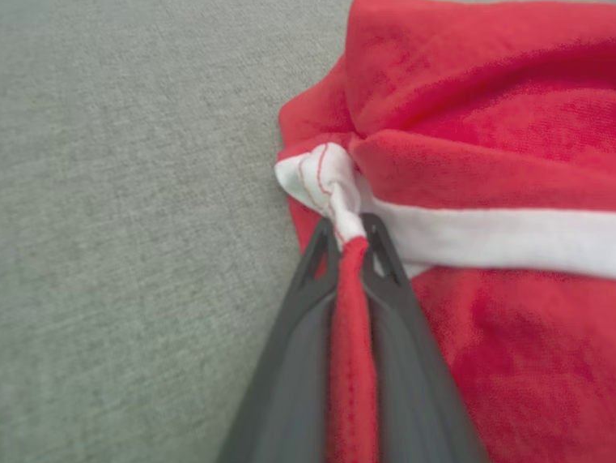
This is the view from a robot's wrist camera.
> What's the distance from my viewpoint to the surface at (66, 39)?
Approx. 164 mm.
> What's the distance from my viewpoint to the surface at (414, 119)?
Approx. 94 mm.
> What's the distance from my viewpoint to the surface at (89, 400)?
Approx. 88 mm.
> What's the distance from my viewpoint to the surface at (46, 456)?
Approx. 83 mm.
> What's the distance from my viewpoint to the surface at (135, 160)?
Approx. 125 mm.
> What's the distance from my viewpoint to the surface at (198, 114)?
Approx. 138 mm.
